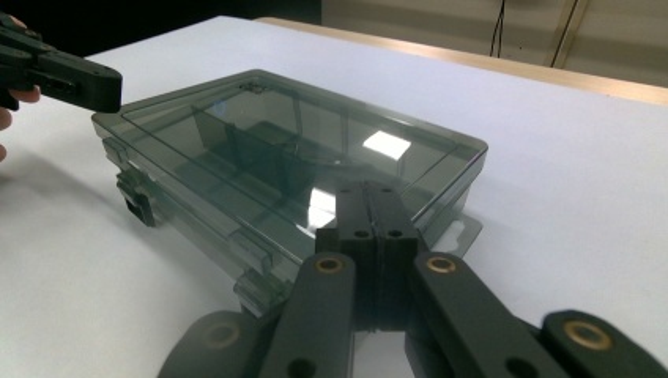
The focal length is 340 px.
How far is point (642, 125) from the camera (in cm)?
28.1
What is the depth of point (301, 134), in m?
0.26
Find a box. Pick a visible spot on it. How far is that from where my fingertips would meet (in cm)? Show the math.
Where the fingertips would meet: pixel (360, 208), depth: about 11.2 cm
Box: pixel (235, 150), depth: about 23.6 cm
Forward = object depth - fingertip depth = 23.6 - 11.2 = 12.4 cm
Right of the fingertips: about -7.6 cm
Down from the fingertips: about -3.3 cm
Straight-line distance = sqrt(forward^2 + right^2 + down^2) = sqrt(12.4^2 + (-7.6)^2 + (-3.3)^2) = 14.9 cm
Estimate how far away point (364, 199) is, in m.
0.10
